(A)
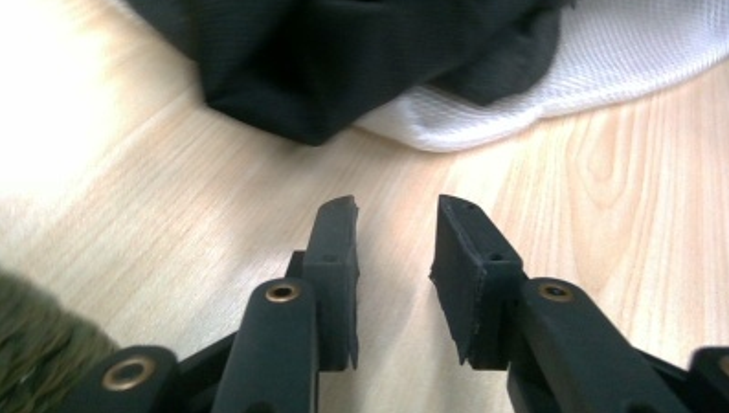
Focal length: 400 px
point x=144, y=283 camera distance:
4.1 inches
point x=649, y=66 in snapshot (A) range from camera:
7.9 inches
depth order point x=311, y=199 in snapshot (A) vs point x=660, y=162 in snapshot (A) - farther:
point x=660, y=162 in snapshot (A)
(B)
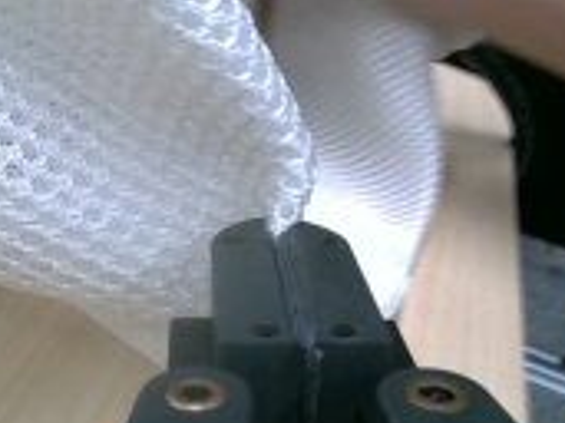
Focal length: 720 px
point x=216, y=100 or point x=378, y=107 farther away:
point x=378, y=107
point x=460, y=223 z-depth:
11.3 inches
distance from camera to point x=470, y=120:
14.5 inches
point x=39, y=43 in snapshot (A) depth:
5.7 inches
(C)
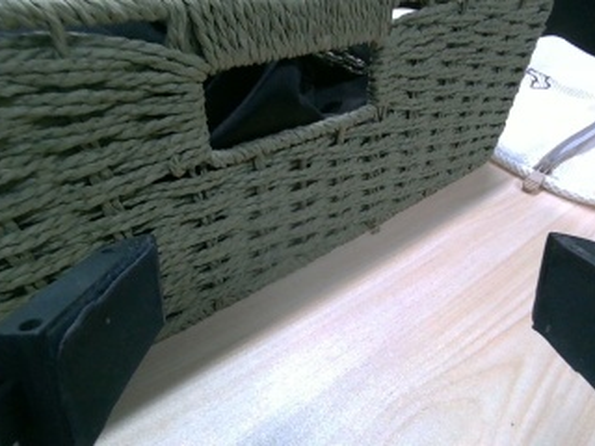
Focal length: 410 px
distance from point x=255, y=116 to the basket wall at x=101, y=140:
2.2 inches
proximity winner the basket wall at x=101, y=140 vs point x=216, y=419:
the basket wall at x=101, y=140
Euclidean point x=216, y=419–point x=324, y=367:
1.8 inches
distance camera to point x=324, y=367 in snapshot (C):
6.4 inches
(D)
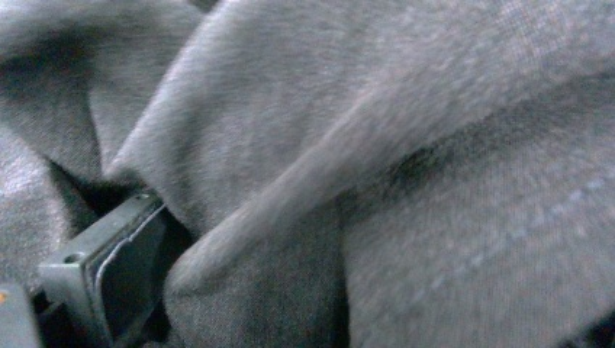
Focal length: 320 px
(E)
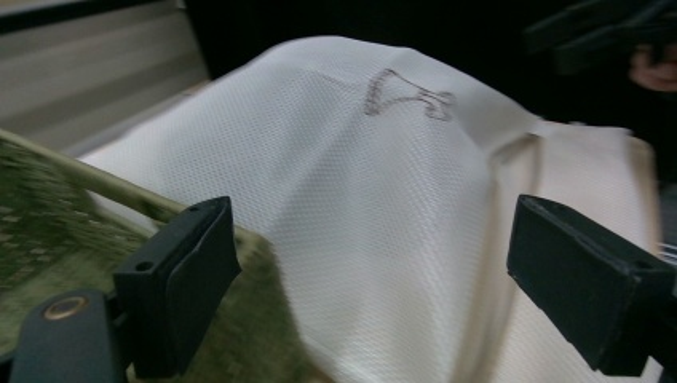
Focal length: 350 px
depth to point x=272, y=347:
6.5 inches
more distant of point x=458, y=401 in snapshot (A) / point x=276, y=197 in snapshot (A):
point x=276, y=197 in snapshot (A)
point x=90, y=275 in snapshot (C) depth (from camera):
2.9 inches
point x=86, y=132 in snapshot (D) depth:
4.0 inches
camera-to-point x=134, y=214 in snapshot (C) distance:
5.3 inches
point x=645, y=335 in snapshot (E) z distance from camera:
2.5 inches
